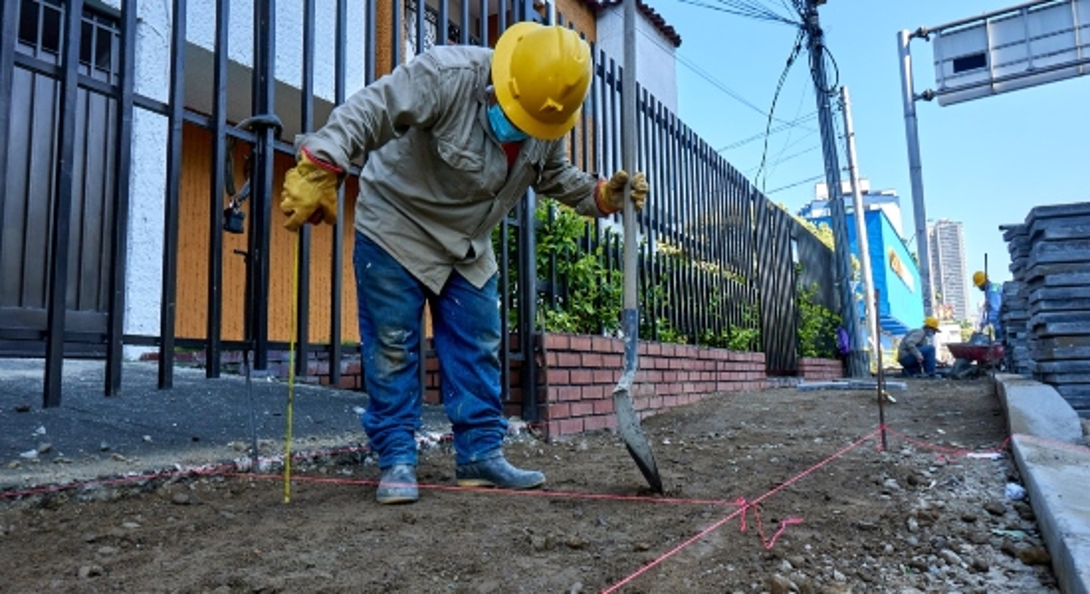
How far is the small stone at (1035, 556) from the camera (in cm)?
194.0
